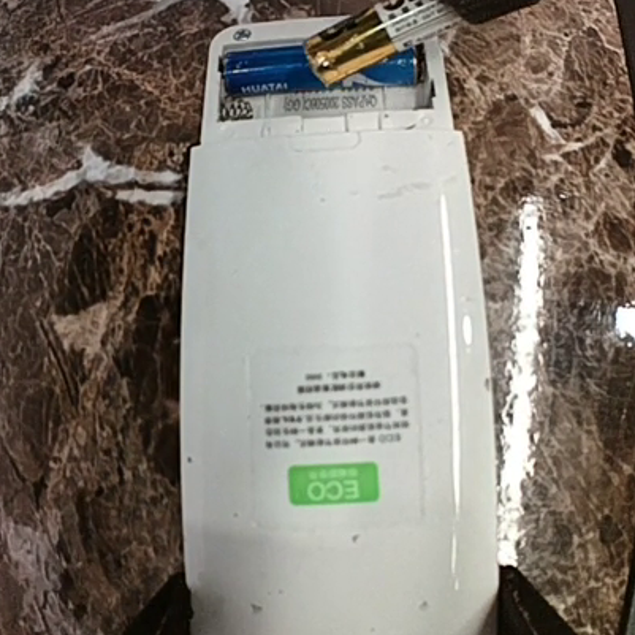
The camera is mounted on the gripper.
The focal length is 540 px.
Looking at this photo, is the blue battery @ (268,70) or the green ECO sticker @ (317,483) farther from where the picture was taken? the blue battery
